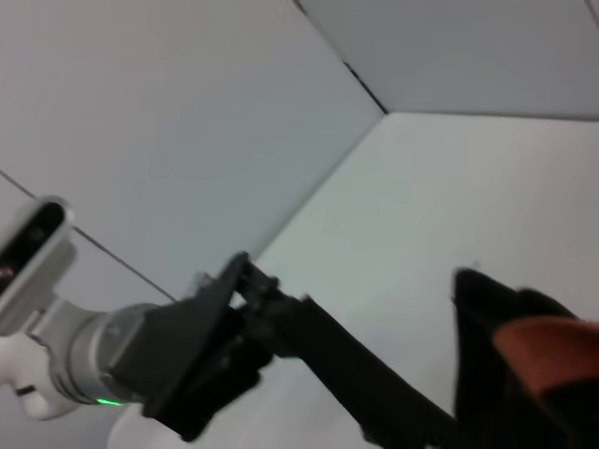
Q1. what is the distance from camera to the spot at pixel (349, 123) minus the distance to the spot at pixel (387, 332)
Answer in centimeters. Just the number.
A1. 31.4

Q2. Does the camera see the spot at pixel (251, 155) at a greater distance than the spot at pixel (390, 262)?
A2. Yes.

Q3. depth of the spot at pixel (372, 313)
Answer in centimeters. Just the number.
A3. 56.6

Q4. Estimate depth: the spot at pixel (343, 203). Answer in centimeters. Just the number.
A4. 74.9

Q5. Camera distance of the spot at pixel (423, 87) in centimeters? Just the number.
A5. 72.2

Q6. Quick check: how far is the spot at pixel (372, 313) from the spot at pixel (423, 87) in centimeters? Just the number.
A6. 31.8

